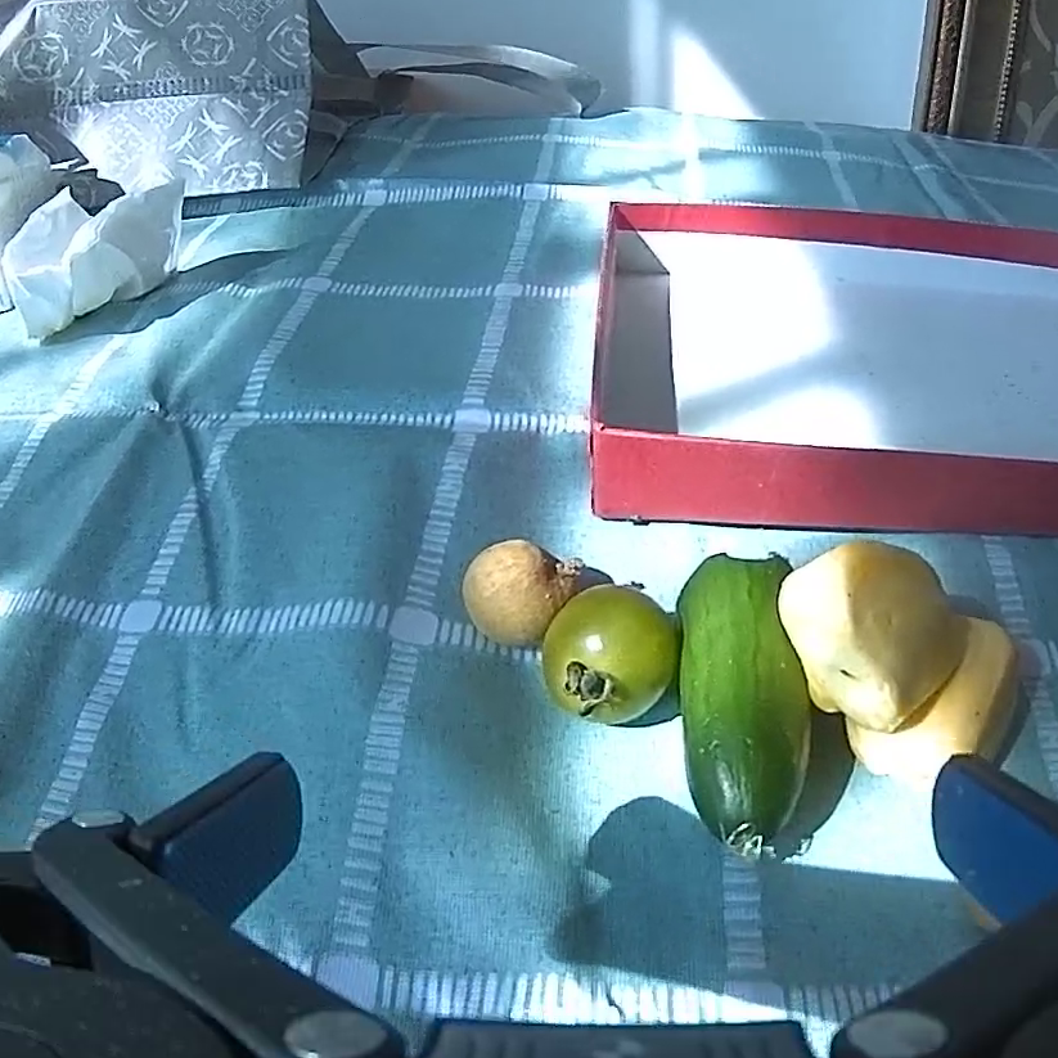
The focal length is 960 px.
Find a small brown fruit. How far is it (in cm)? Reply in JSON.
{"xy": [511, 591], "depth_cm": 24.9}
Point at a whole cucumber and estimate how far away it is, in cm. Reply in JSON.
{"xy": [746, 697], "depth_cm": 21.6}
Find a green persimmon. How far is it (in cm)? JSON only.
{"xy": [611, 652], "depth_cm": 22.7}
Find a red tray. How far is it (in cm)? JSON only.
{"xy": [984, 485], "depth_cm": 28.3}
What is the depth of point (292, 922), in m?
0.19
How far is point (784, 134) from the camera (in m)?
0.60
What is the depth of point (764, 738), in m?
0.21
